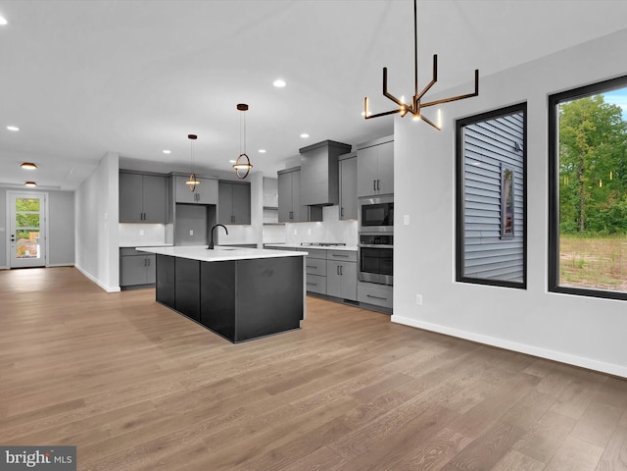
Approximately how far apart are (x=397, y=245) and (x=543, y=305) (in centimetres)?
168

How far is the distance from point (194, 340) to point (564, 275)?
3569 mm

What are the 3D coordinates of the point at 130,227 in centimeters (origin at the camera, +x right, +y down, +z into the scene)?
(-402, -18, 783)

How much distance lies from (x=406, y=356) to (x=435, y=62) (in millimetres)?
2401

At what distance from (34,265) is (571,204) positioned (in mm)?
14279

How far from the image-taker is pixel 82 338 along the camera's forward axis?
3.82m

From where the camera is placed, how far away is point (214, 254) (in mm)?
3900

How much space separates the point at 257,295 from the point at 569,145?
327 cm

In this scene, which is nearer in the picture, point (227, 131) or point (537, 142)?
point (537, 142)

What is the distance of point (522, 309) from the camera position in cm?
330

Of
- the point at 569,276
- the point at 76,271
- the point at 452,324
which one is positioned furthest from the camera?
the point at 76,271

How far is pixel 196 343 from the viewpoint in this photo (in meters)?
3.60

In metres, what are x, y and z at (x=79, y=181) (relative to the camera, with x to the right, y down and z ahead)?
(-6.61, -1.54, 10.08)

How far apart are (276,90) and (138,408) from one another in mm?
3202

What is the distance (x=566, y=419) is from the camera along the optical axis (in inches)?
84.6

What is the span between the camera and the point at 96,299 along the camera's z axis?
6.08 metres

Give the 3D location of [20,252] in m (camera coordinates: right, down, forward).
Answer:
(-9.37, 0.55, 11.38)

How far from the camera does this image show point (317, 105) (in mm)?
4332

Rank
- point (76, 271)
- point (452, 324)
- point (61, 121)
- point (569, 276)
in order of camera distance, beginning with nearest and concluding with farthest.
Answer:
point (569, 276) < point (452, 324) < point (61, 121) < point (76, 271)

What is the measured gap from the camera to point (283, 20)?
258 cm

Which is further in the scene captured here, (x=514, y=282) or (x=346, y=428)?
(x=514, y=282)

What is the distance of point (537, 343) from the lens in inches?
126

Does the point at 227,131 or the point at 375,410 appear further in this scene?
the point at 227,131
